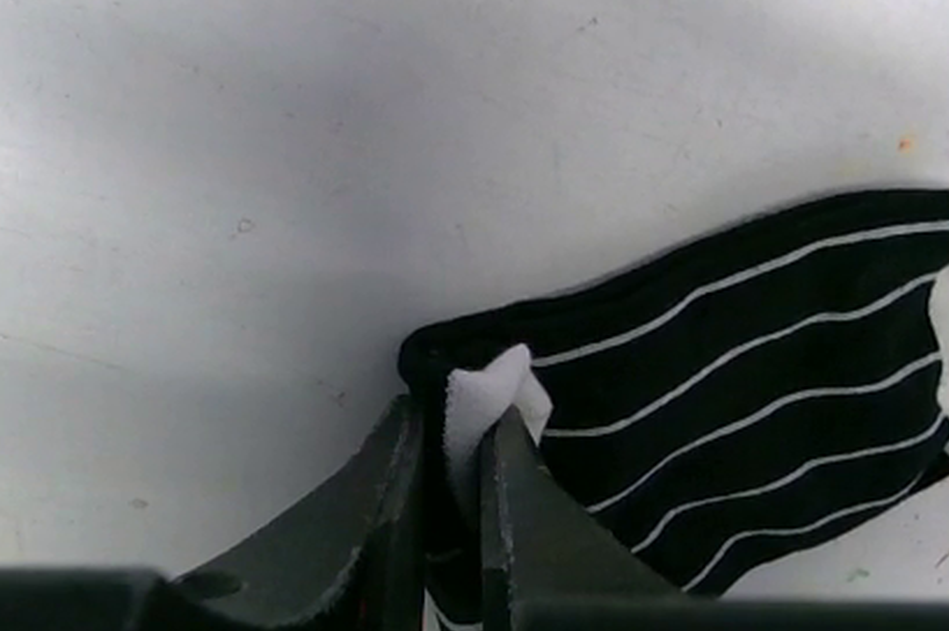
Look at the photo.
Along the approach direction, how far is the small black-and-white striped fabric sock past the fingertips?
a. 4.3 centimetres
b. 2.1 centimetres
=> b
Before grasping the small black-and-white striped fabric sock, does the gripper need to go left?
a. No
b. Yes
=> a
